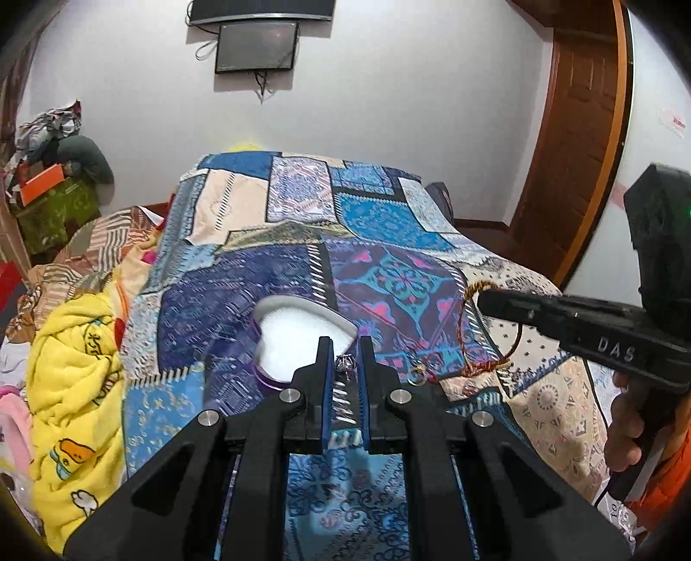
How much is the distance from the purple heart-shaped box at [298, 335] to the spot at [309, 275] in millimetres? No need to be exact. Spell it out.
Ninety-eight millimetres.
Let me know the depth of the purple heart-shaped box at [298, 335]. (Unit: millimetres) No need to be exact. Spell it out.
Two hundred thirty-four millimetres.
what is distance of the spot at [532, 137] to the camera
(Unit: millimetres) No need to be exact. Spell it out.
One thousand five hundred twenty-three millimetres.
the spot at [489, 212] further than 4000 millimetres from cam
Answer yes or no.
No.
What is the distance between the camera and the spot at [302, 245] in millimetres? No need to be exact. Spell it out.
Three hundred fifty-five millimetres.
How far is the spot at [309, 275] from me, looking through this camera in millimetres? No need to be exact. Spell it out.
Three hundred sixteen millimetres.
